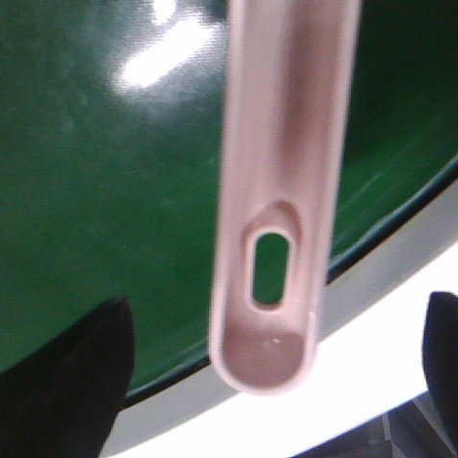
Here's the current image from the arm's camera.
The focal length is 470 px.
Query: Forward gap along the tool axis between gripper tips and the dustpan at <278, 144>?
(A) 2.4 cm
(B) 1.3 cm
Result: A
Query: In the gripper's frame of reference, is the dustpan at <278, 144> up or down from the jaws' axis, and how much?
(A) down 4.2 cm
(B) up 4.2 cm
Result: B
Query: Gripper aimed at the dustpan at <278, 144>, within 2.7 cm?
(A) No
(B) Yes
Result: A
